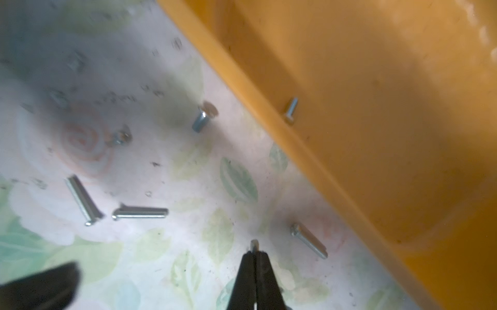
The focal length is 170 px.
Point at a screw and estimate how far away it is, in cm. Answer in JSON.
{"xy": [299, 231], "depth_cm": 12.7}
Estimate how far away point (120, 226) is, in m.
0.119
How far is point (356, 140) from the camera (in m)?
0.121
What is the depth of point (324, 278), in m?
0.132
